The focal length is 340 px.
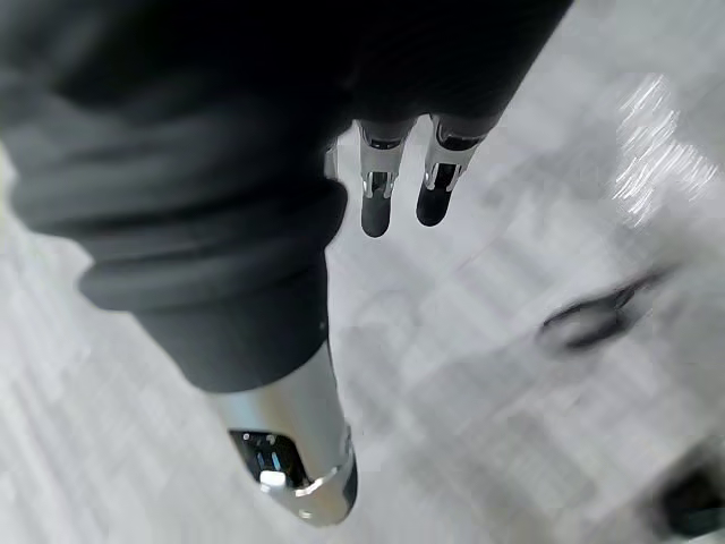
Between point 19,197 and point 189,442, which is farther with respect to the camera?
point 189,442

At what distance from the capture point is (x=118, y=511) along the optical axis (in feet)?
2.579

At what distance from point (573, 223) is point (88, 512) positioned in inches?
48.13

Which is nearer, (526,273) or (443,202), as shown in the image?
(443,202)

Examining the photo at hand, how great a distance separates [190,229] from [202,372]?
38 mm

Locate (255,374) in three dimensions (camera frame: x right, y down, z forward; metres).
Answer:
(-0.023, 0.021, 0.081)

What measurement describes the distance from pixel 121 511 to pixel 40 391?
0.398 m

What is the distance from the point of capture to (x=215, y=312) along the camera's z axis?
0.067m

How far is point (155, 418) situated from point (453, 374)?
652 millimetres

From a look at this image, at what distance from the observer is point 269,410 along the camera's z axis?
3.48 inches

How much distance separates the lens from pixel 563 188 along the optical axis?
0.557m

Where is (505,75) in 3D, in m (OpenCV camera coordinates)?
(0.029, -0.040, 0.065)

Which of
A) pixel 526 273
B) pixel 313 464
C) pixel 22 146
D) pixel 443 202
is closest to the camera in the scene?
pixel 22 146

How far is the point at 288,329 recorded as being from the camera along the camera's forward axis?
7.6cm

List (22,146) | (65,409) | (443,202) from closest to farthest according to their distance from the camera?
1. (22,146)
2. (443,202)
3. (65,409)

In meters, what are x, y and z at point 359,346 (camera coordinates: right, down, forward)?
(0.012, 0.103, 0.577)

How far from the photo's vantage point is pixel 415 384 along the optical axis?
1.768 ft

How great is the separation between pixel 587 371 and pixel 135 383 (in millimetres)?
883

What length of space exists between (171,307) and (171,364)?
2.577 feet

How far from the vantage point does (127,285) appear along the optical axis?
0.202 ft

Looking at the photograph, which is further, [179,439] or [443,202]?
[179,439]

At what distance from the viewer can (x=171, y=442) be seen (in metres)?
0.734

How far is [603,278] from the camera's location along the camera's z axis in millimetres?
530
